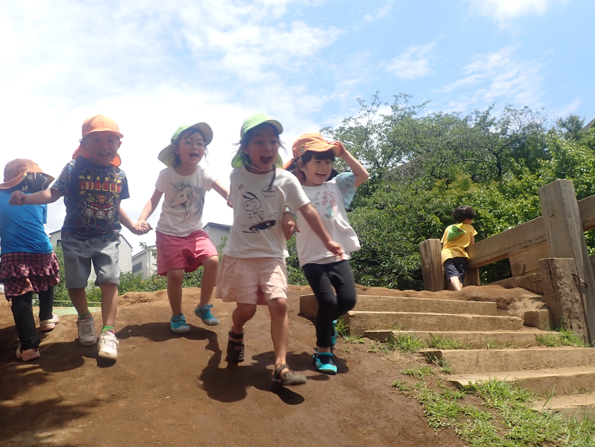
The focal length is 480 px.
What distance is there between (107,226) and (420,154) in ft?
57.2

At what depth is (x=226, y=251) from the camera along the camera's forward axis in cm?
323

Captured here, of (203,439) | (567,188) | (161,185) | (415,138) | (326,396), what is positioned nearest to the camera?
(203,439)

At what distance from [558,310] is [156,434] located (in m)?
4.35

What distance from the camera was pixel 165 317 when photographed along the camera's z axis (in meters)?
4.17

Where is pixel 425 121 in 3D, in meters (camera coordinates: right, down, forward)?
(5.79, -4.64, 21.90)

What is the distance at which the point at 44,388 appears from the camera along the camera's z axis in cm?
288

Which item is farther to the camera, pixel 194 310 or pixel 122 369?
pixel 194 310

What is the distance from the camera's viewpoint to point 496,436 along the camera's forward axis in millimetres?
2765

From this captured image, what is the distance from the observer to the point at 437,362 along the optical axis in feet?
11.8

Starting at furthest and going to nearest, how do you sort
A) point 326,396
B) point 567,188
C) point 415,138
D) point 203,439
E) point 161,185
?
point 415,138, point 567,188, point 161,185, point 326,396, point 203,439

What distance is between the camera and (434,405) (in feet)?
9.91

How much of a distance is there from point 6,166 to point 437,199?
10.7 metres

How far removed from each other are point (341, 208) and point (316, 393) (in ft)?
4.91

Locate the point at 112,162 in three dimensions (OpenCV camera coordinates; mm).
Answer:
(-1462, -479, 3731)

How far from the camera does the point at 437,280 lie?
23.1ft

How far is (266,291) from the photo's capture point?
308 centimetres

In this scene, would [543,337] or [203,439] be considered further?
[543,337]

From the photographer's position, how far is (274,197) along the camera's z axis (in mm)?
3219

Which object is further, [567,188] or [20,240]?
[567,188]

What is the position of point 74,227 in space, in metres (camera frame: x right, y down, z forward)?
(-1.64, 0.03, 3.46)

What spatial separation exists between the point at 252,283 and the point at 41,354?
1655 millimetres

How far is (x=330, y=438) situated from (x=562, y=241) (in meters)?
4.06
